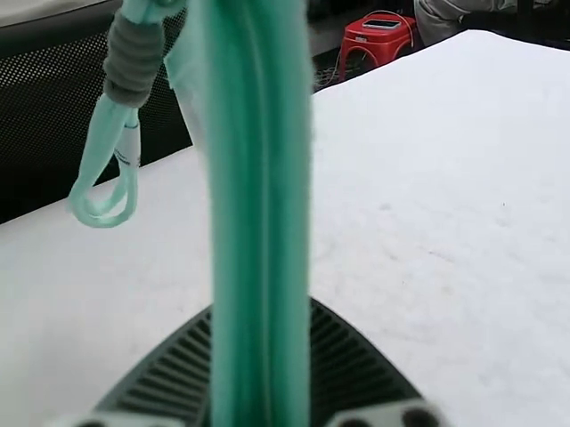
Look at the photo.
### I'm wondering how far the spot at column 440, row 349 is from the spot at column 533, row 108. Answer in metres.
0.271 metres

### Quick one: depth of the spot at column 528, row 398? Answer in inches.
8.3 inches

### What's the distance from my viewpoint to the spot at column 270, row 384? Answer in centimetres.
8.9 centimetres

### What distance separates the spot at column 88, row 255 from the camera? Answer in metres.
0.366 metres

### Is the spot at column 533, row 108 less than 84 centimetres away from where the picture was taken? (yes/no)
Yes

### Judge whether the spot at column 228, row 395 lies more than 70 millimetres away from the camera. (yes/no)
Yes

